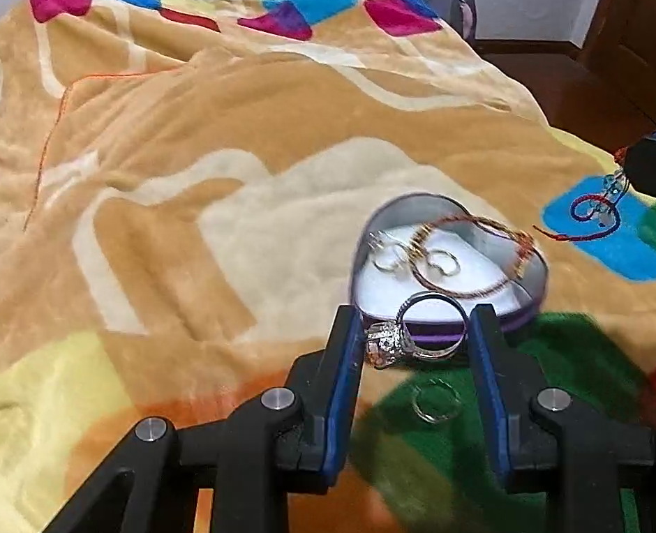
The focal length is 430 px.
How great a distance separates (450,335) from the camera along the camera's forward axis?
0.587 ft

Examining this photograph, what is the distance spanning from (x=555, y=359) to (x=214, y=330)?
6.84 inches

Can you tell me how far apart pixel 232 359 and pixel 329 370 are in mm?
109

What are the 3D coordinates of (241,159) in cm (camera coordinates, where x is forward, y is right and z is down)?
(28.5, -6.1, -7.1)

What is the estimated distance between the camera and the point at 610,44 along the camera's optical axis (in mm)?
1512

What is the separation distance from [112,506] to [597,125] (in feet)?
6.05

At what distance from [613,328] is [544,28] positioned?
208.7 cm

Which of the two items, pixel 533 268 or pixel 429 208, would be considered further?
pixel 429 208

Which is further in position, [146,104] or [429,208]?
[146,104]

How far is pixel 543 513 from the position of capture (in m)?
0.15

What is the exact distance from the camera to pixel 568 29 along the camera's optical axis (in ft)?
5.59

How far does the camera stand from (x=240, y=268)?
0.24 metres

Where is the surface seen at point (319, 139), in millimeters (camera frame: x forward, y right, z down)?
(297, -7, -89)

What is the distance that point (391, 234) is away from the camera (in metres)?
0.24

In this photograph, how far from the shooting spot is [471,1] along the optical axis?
1.20 metres

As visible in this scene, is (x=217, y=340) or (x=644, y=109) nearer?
(x=217, y=340)

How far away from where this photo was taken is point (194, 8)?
59.6 centimetres
